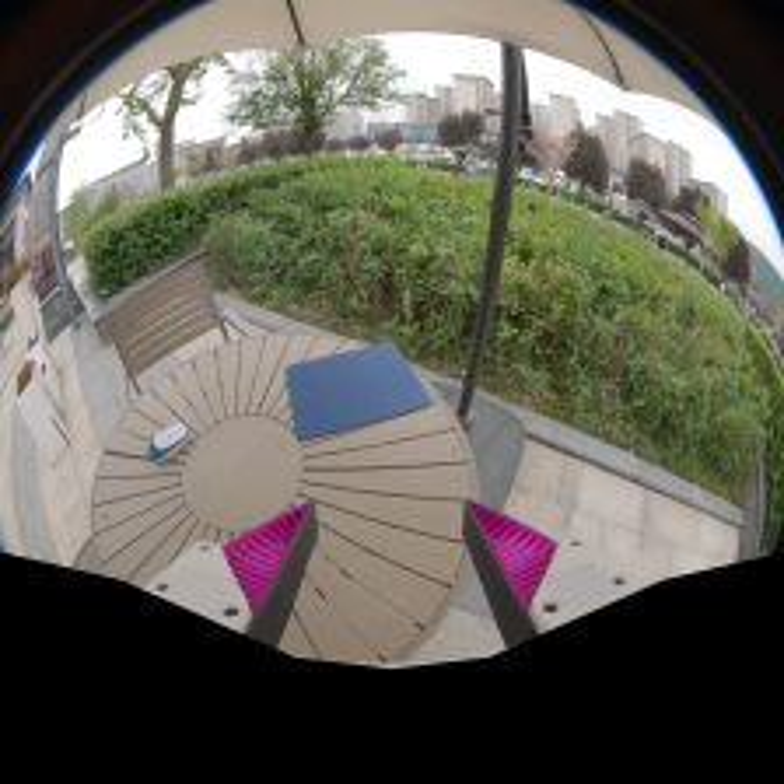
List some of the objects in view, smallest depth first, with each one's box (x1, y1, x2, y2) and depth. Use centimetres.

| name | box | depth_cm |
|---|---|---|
| teal and white brush | [147, 424, 189, 462] | 45.1 |
| blue rectangular board | [287, 343, 430, 441] | 58.7 |
| brown slatted chair | [108, 256, 231, 392] | 92.8 |

